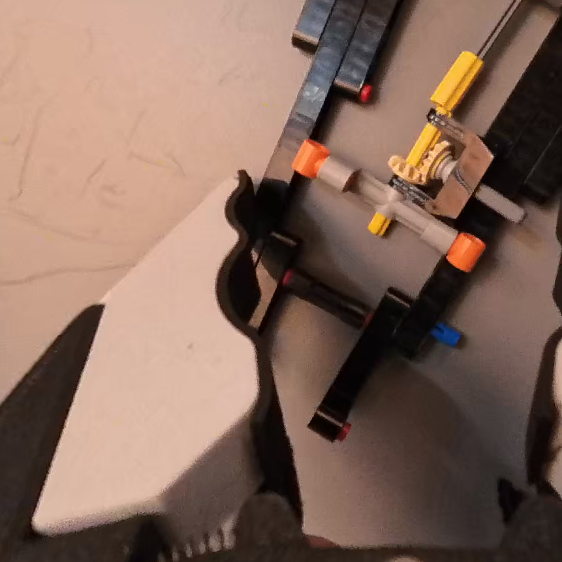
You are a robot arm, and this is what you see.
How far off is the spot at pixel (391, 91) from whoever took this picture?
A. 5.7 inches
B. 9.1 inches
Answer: A
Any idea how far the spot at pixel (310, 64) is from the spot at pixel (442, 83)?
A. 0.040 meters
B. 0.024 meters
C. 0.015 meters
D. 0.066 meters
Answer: A
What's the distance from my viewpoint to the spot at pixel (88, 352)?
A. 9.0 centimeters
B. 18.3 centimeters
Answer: A
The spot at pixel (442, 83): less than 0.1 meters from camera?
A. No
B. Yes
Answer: A
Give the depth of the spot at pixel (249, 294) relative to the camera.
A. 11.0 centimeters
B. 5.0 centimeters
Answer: A
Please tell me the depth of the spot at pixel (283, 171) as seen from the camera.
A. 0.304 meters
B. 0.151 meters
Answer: B
